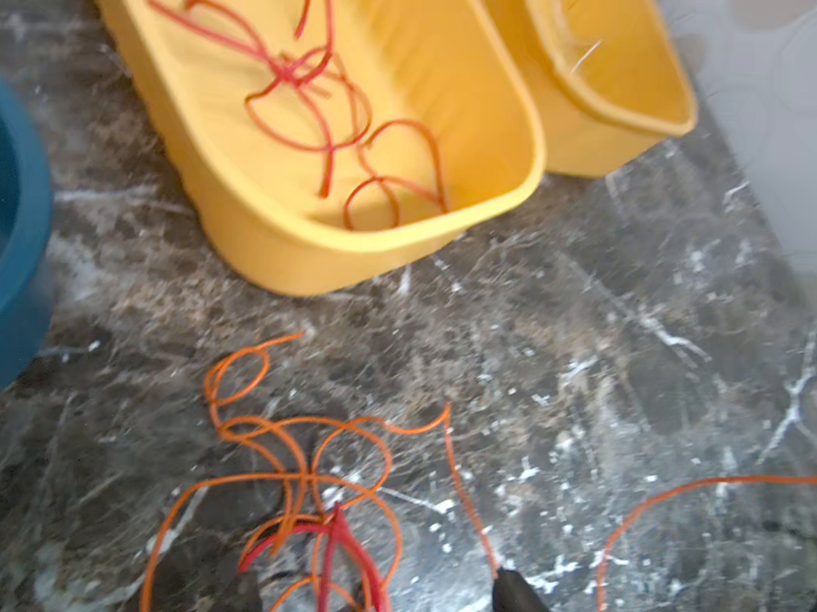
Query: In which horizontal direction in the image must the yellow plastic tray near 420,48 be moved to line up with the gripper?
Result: left
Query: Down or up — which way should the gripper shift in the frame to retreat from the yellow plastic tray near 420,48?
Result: down
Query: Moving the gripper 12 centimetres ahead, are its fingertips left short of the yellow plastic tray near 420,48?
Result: Yes
